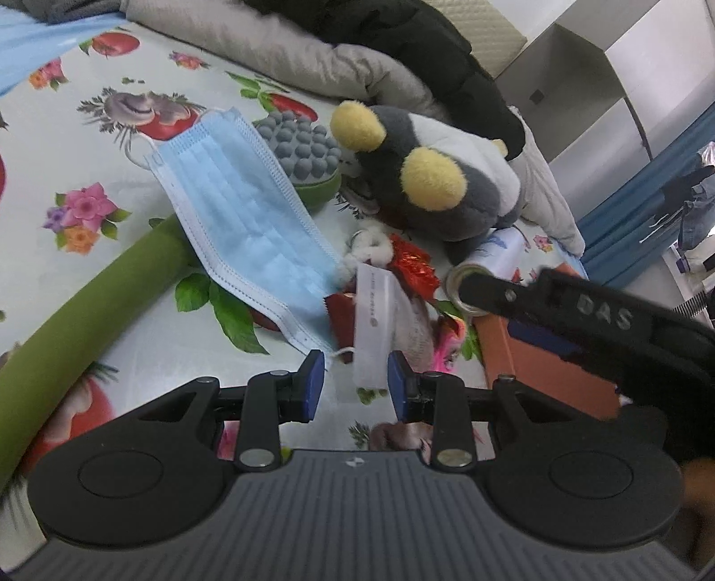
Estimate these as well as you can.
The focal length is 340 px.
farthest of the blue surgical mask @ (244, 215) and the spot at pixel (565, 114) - the spot at pixel (565, 114)
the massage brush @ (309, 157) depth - 10.2 inches
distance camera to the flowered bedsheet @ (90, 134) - 7.3 inches
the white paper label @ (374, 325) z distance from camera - 8.1 inches
